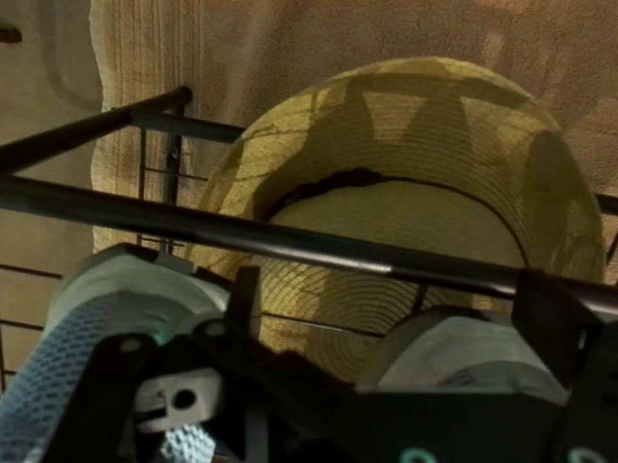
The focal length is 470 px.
* **point 533,313 or point 4,125 nearer camera:** Point 533,313.
* **depth to point 458,413:** 0.09 m.
* **farther of point 117,148 and point 51,48:** Point 51,48.
* **depth reading for point 0,33:** 1.15 m.
* **point 35,378 z distance from camera:** 0.13 m.
* **point 533,313 to point 0,33 straight line:** 1.40 m.
